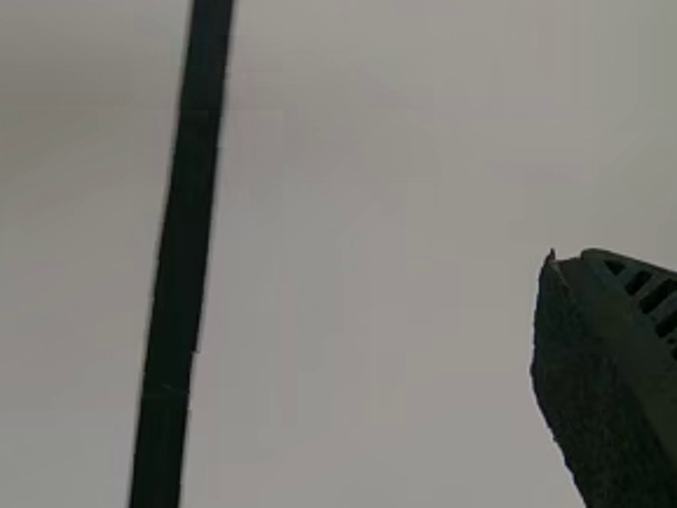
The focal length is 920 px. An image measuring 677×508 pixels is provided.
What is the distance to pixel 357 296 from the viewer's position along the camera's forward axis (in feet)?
1.21

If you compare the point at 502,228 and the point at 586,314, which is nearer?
the point at 586,314

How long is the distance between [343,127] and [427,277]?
2.84 inches

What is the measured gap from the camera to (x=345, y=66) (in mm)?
398

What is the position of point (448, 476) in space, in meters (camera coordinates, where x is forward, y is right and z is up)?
(0.356, 0.041, -0.084)

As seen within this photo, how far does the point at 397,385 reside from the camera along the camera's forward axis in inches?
14.22

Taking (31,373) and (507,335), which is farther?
(507,335)

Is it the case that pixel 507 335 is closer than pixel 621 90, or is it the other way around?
pixel 507 335

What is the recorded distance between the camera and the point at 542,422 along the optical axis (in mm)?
374

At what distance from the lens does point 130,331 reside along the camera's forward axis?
336 mm

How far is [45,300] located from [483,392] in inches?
6.80

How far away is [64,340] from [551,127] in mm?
233

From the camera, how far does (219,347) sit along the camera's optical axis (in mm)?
344

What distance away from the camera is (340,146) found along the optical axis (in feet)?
1.26

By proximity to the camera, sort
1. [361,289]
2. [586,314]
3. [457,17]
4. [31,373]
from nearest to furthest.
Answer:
[586,314] → [31,373] → [361,289] → [457,17]

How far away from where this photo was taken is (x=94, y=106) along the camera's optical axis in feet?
1.18

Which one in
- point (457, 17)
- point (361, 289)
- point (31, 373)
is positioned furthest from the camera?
point (457, 17)

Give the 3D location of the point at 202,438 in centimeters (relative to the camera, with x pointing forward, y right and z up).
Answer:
(33.3, -4.9, -6.7)

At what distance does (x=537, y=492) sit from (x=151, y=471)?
0.491 ft

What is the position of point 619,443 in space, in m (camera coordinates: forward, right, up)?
(0.092, 0.027, -0.018)

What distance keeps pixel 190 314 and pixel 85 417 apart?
5.4cm

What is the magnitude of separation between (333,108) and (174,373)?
0.13 metres

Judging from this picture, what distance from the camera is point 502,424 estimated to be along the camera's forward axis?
0.37 m
